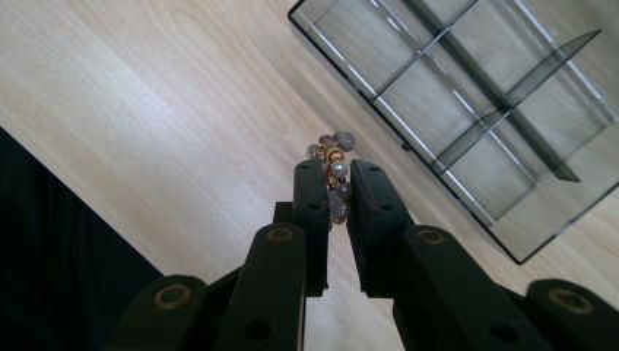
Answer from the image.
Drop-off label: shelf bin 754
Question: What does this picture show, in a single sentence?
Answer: It shows a black gripper with a beaded item between its fingers above a pale wood-grain surface, near a transparent tray with compartments.

Question: How far from the surface at <383, 312> is the point @ <168, 110>, in inches? Just the number.
Answer: 8.0

Question: For my depth test, please say which of the surface at <28, 196> and the point @ <168, 110> is the farther object.
Answer: surface at <28, 196>

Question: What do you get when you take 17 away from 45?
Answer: Taking 17 away from 45 leaves 28.

Question: Ranking the surface at <292, 168> and the surface at <51, 196> by distance from the camera, which comes out farther?
Answer: surface at <51, 196>

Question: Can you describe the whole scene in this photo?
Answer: A black two-fingered gripper reaches in from the bottom of the view and holds a small cluster of grey, pearly and gold-coloured beads. Below it is a light wood-grain surface, with a clear divided tray at the upper right. A dark area fills the lower left corner.

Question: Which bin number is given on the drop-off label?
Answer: The drop-off label gives bin number 754.

